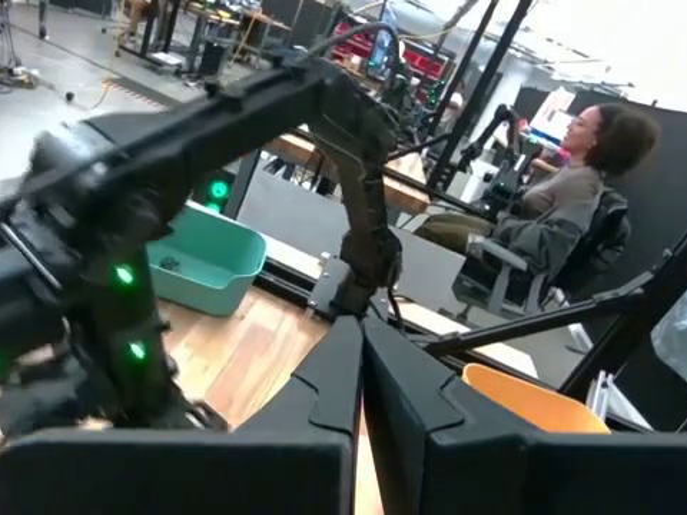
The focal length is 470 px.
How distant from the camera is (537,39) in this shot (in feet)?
15.649

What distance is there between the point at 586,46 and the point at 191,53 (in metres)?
4.303

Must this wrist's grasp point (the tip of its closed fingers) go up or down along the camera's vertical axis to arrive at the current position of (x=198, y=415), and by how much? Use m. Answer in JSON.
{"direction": "down", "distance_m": 0.090}

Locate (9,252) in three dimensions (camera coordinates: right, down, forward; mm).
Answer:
(-185, -3, 246)

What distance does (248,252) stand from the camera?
68.3 centimetres

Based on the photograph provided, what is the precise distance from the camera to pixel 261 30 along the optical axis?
17.649 feet

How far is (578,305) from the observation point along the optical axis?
0.661 metres

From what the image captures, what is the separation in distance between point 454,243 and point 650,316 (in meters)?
1.229

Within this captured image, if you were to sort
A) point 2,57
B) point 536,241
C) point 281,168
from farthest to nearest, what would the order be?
1. point 2,57
2. point 536,241
3. point 281,168

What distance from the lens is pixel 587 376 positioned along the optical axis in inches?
26.95

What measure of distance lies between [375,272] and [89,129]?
1.489ft

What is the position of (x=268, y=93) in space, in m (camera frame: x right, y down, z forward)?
(-0.055, -0.119, 0.334)

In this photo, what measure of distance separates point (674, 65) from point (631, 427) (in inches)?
183.90

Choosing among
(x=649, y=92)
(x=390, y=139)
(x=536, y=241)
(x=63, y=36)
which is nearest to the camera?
(x=390, y=139)

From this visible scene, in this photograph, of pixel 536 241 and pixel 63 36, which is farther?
pixel 63 36

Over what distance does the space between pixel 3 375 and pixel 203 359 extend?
299mm

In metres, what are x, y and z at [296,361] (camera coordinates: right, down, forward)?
(-0.061, 0.134, 0.597)

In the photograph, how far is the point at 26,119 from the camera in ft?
10.079

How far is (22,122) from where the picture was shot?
300.1 centimetres

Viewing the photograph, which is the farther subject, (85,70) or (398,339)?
(85,70)

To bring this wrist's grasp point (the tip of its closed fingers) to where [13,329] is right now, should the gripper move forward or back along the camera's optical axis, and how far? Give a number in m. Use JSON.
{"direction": "forward", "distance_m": 0.124}

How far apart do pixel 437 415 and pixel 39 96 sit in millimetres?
4373

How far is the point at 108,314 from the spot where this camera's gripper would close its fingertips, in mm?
221

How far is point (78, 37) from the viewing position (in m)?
5.223

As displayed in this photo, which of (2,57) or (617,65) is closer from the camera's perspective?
(2,57)

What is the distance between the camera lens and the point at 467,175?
2170 millimetres

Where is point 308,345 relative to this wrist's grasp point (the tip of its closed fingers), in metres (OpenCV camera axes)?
(-0.054, 0.102, 0.528)
